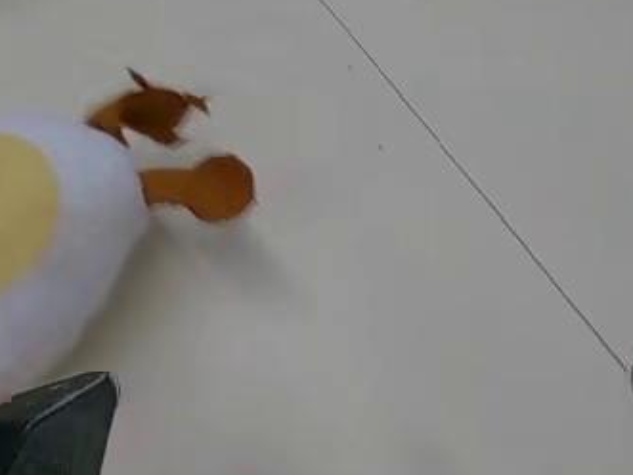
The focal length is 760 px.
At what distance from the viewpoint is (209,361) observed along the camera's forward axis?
204mm

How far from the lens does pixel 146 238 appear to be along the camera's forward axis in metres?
0.219

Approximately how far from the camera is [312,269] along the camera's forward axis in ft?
0.754

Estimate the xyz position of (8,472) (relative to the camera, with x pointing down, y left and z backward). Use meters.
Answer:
(0.021, 0.028, -0.066)

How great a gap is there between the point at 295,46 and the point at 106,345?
137 millimetres

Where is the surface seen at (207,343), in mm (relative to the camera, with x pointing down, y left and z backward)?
(29, 30, -206)

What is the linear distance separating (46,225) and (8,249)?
1.1cm

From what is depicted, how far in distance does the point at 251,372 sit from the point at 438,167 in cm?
10.6

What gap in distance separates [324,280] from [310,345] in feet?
0.074

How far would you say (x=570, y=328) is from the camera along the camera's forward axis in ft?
0.801

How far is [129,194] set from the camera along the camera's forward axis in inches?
7.67

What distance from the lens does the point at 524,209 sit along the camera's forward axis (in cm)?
26.9

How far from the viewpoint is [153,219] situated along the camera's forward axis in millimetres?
222

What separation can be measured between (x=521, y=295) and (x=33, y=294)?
15.3 centimetres

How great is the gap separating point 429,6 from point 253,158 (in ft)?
0.385

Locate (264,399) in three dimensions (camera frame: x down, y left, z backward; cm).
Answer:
(4.4, 1.4, -20.2)

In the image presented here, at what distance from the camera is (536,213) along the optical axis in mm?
270

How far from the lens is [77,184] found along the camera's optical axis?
0.182 metres
